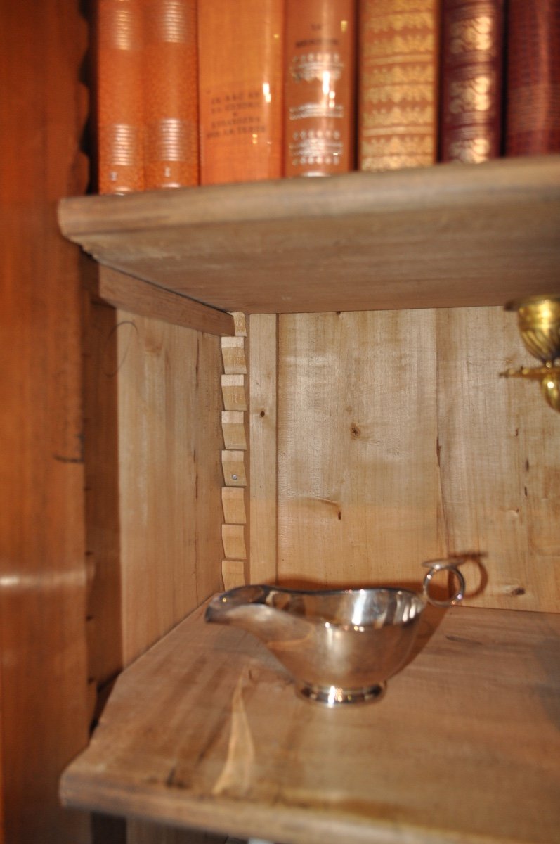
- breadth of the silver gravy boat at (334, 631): 8.1 cm.
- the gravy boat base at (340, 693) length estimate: 6.3 cm.
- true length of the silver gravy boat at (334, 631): 18.0 cm.
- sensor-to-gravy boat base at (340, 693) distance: 61.0 cm.
